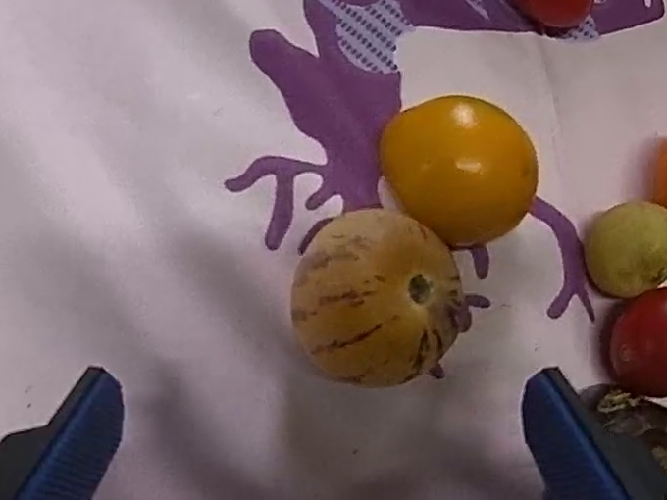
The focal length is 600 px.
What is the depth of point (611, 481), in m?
0.078
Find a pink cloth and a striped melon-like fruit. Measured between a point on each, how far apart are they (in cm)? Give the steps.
Pink cloth: pixel (13, 91), depth ~ 17.7 cm
Striped melon-like fruit: pixel (378, 290), depth ~ 12.6 cm
Gap across the image ~ 12.6 cm
Depth gap = 17.7 - 12.6 = 5.1 cm
Straight-line distance = sqrt(gap across the image**2 + depth gap**2) = sqrt(12.6**2 + 5.1**2) = 13.6 cm
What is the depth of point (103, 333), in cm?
15.4
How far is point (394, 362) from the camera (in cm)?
12.7
